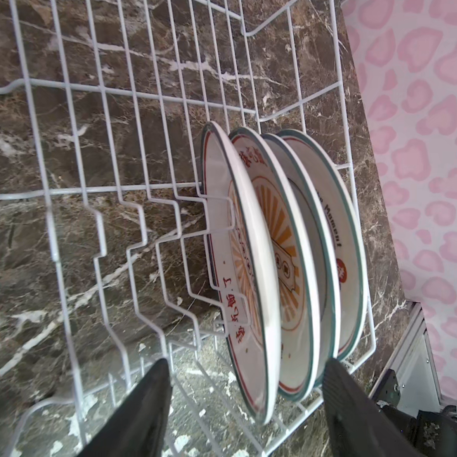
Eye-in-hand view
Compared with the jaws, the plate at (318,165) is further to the right in the image.
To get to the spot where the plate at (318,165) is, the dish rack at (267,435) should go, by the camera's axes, 21 millimeters to the right, 296 millimeters up and 167 millimeters back.
